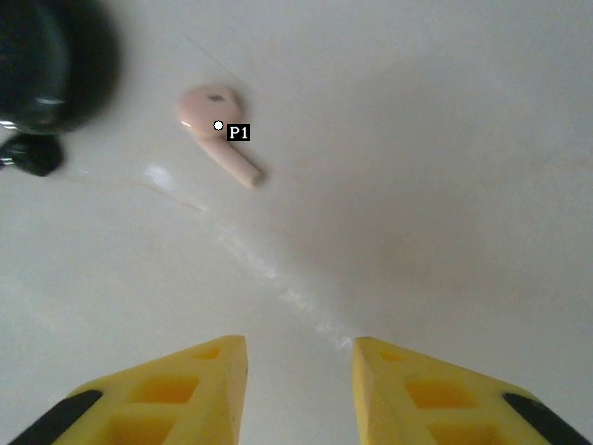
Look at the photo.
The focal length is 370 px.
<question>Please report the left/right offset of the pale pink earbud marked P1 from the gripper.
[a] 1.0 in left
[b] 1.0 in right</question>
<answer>a</answer>
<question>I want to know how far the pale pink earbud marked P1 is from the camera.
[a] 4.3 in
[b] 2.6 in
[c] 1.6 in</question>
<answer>a</answer>
